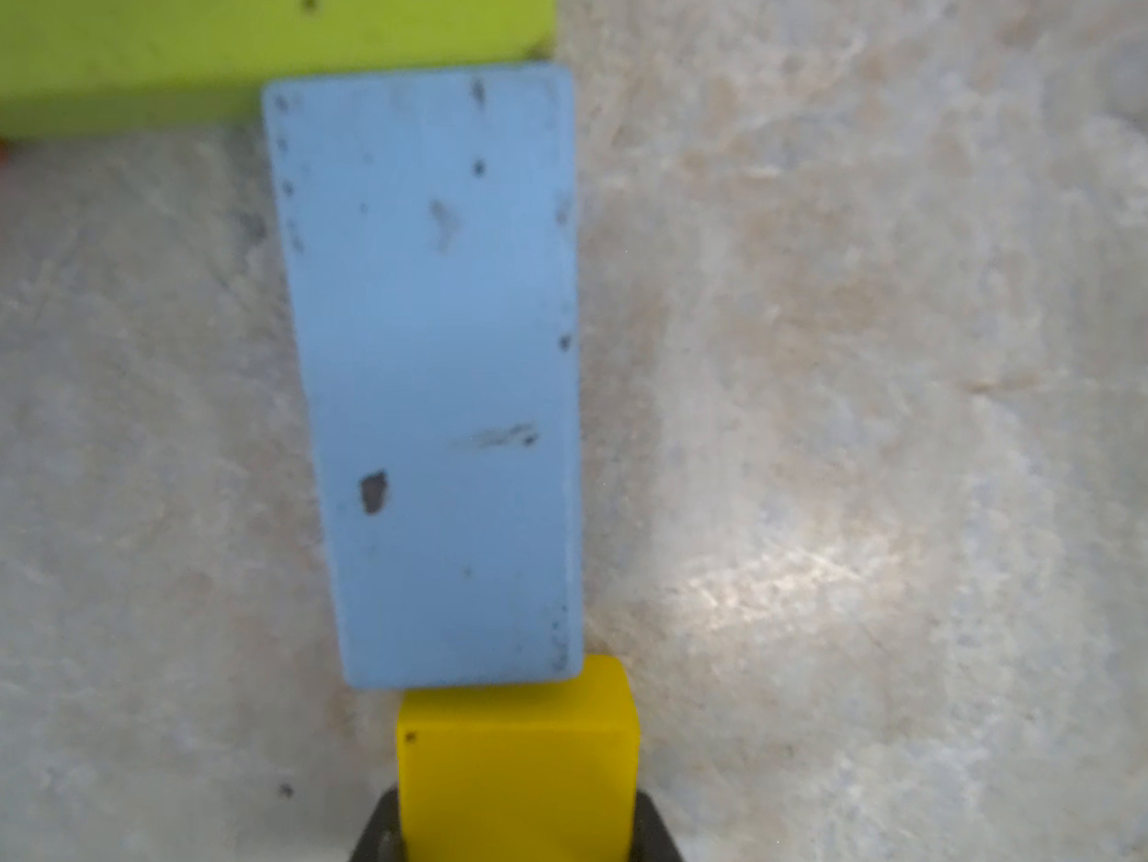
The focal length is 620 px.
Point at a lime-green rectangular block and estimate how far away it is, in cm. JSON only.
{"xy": [48, 21], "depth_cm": 5.4}
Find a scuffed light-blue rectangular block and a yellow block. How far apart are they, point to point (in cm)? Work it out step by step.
Scuffed light-blue rectangular block: pixel (422, 166), depth ≈ 5.8 cm
Yellow block: pixel (520, 761), depth ≈ 7.4 cm
Offset in the image plane ≈ 6.0 cm
Depth offset = 7.4 - 5.8 = 1.6 cm
Straight-line distance = √(offset in the image plane² + depth offset²) = √(6.0² + 1.6²) = 6.2 cm
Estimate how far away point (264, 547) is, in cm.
8.5
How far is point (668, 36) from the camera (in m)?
0.068
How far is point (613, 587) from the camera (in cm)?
8.7
